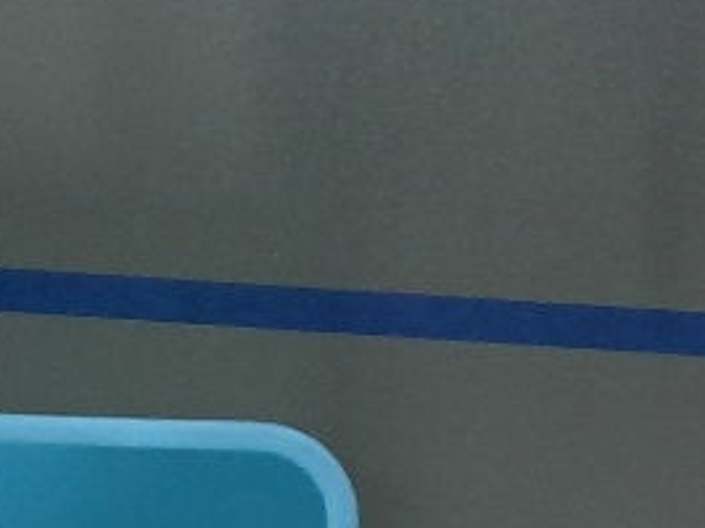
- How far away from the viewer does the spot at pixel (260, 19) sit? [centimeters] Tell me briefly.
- The distance between the lens and the spot at pixel (260, 19) is 29.0 centimeters.
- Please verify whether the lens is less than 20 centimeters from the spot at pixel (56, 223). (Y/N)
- N
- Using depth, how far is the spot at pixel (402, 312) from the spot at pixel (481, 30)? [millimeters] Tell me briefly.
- Straight-line distance, the spot at pixel (402, 312) to the spot at pixel (481, 30): 68 millimeters.
